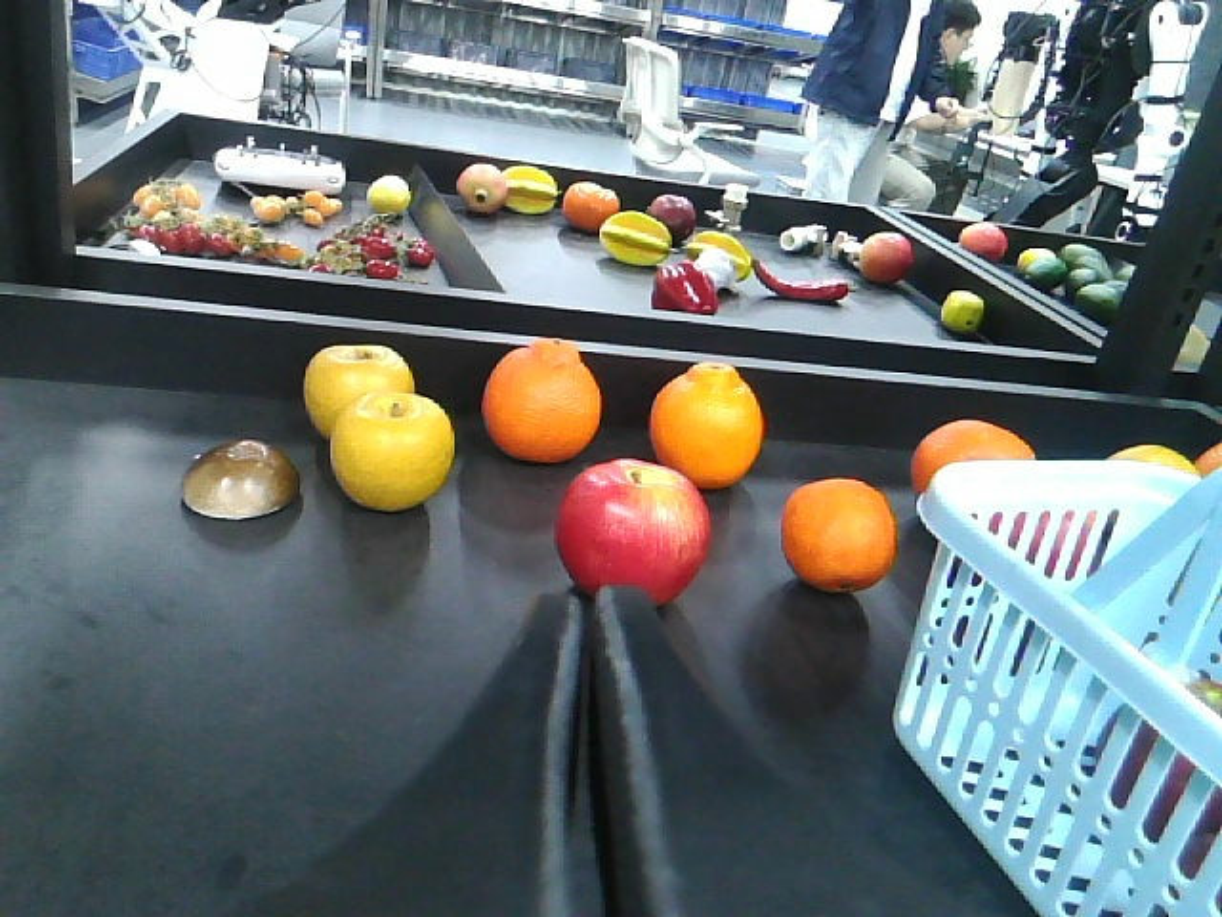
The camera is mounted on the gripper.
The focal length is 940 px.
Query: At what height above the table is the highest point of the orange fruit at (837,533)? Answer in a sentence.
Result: Its top is 68 mm up.
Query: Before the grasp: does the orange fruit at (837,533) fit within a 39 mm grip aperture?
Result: no
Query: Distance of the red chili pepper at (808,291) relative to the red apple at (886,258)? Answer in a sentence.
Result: That's roughly 205 mm.
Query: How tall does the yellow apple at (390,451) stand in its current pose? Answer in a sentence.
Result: It stands 63 mm high.
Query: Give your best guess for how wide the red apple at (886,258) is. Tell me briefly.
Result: roughly 78 mm
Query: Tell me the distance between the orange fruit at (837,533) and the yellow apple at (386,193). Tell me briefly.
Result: Estimated: 939 mm.
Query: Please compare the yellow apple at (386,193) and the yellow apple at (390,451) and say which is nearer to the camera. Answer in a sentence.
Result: The yellow apple at (390,451) is in front.
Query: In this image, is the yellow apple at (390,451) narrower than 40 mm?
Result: no
